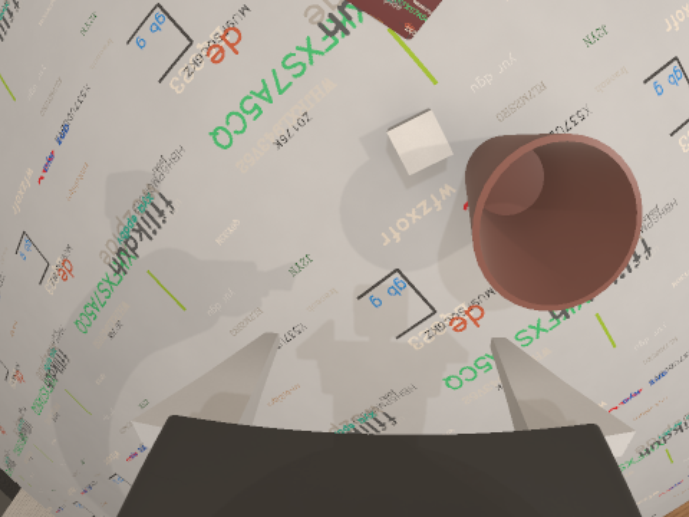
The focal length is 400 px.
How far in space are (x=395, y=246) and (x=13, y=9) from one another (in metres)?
0.402

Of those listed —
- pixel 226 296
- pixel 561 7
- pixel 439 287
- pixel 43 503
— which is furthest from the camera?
pixel 43 503

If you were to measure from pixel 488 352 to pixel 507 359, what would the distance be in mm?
203

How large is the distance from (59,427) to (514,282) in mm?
600

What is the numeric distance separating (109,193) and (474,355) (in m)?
0.315

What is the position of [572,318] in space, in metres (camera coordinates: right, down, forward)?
(0.173, 0.046, 0.271)

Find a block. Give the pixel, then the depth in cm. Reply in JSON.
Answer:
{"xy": [419, 141], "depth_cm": 21.2}

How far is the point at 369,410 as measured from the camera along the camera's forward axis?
0.330m

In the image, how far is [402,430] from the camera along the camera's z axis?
13.22 inches

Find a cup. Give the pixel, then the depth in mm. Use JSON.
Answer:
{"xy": [551, 217], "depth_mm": 213}

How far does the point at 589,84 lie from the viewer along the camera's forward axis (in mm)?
205

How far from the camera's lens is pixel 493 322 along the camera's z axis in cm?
28.1

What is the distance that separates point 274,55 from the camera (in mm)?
228

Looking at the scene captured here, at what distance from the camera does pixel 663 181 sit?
0.716ft

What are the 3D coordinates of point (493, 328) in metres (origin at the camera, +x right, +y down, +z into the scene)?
(0.110, 0.052, 0.283)

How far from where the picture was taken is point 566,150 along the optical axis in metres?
0.171

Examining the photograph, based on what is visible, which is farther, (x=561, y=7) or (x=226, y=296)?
(x=226, y=296)

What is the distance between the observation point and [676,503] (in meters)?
0.366
